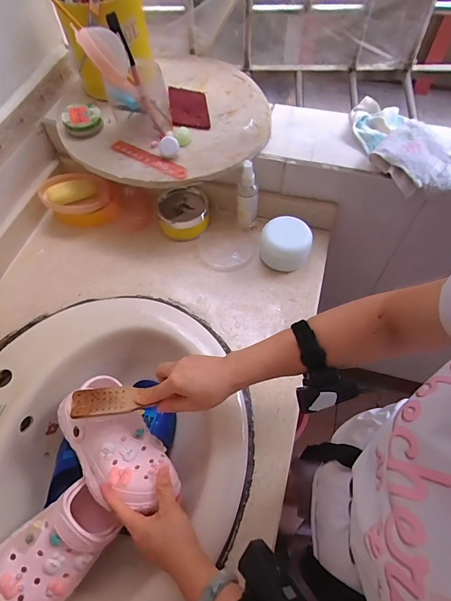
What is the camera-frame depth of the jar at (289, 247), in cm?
65.5
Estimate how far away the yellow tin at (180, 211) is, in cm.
70.3
